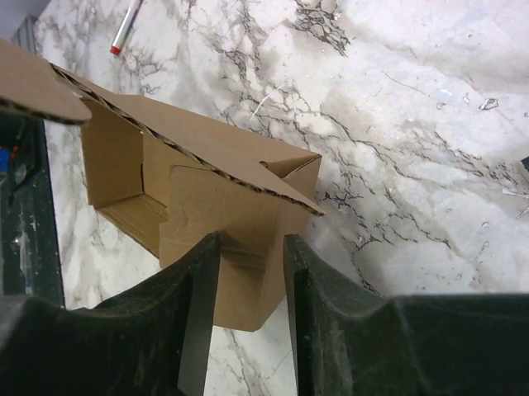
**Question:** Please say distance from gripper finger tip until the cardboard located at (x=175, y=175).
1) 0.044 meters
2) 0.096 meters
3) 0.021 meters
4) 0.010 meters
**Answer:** 1

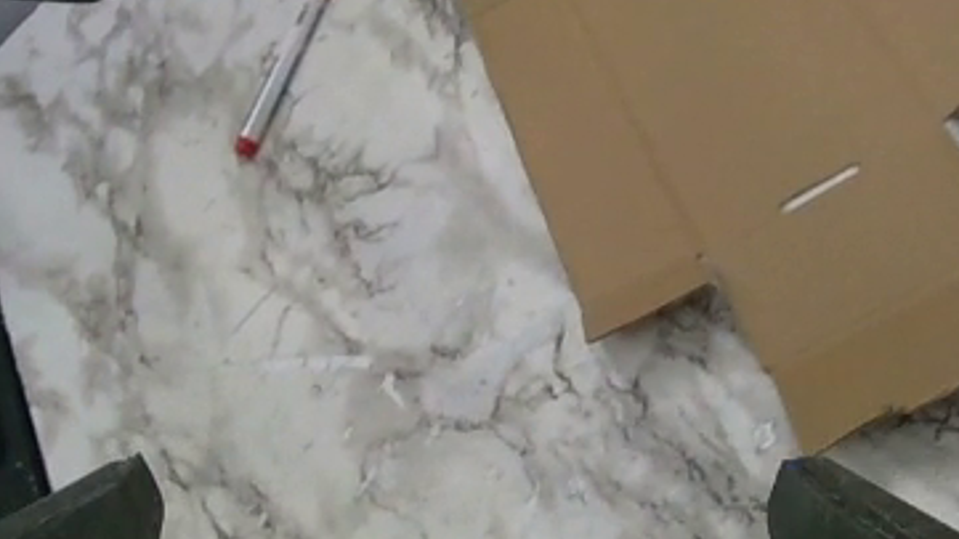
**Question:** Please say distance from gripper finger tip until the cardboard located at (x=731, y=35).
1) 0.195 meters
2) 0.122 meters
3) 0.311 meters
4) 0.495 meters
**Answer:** 3

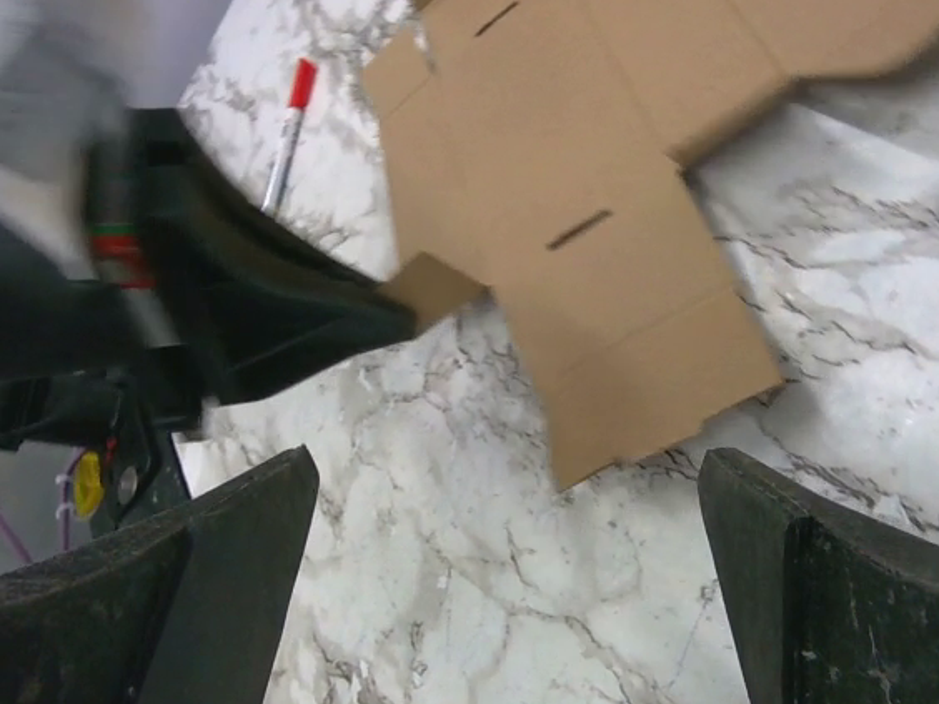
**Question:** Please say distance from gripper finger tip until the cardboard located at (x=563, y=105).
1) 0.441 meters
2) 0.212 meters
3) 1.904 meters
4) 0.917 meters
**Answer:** 2

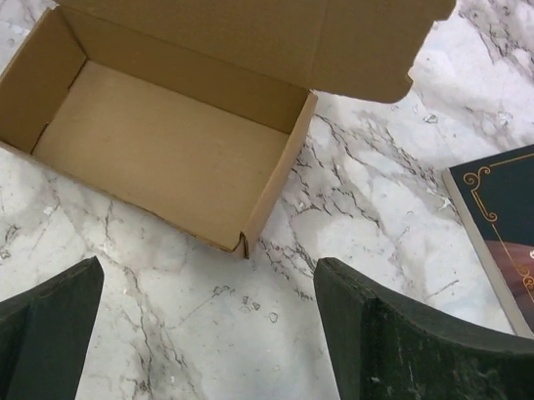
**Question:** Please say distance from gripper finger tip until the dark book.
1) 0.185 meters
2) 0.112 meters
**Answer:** 1

